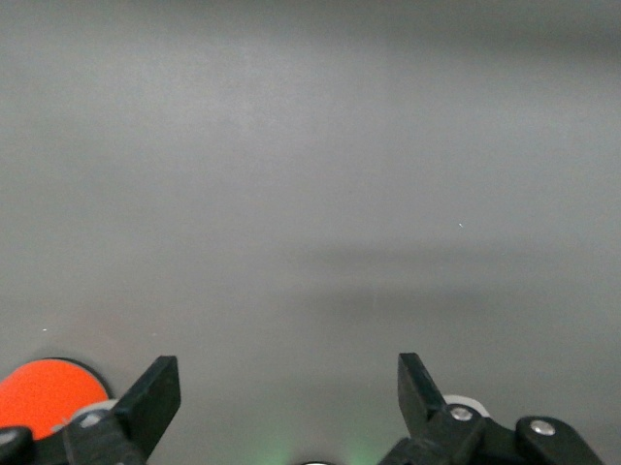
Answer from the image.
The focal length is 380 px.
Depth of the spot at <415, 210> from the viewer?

Around 60.9 cm.

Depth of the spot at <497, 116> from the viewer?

Around 58.2 cm.

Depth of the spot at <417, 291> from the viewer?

Around 63.8 cm.

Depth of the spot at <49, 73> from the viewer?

Around 55.1 cm.

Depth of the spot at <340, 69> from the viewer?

Around 56.1 cm.

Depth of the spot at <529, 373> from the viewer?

Around 67.7 cm.

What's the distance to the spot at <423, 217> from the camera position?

Depth: 61.2 cm.

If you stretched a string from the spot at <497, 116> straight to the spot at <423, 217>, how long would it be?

Around 19.2 cm, point to point.

